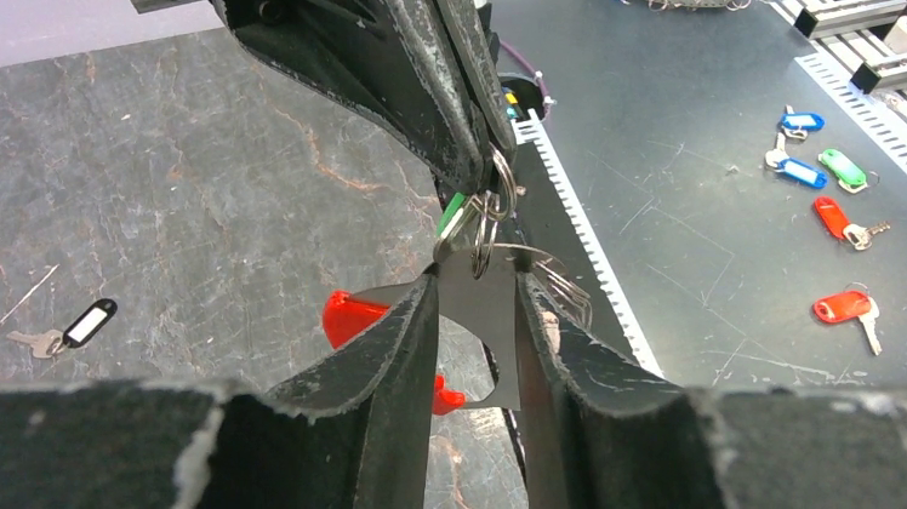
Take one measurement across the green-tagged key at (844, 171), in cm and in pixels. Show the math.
Actual size: about 5.2 cm
Endpoints: (824, 151), (862, 189)
Size in pixels = sqrt((862 - 824)^2 + (189 - 151)^2) = 54 px
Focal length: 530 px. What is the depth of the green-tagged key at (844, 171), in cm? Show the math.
Distance from the camera = focal length * actual size / size in pixels = 530 * 5.2 / 54 = 51.0 cm
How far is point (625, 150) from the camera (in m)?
0.558
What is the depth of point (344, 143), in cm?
57.6
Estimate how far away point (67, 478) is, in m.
0.030
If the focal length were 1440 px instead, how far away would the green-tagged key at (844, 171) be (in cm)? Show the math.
Distance from the camera = focal length * actual size / size in pixels = 1440 * 5.2 / 54 = 138.7 cm
